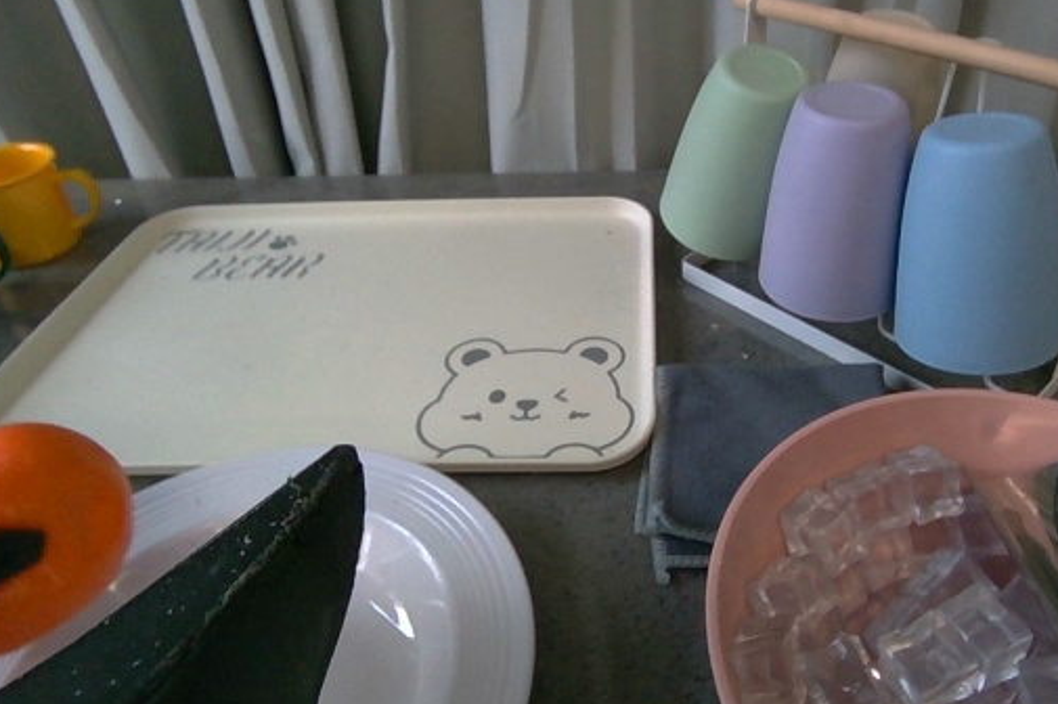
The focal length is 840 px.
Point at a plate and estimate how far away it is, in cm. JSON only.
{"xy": [424, 696], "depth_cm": 30.7}
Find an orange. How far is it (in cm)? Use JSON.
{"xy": [42, 476], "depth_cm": 27.6}
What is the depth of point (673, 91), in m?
0.670
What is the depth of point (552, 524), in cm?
38.7
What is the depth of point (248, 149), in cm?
68.0
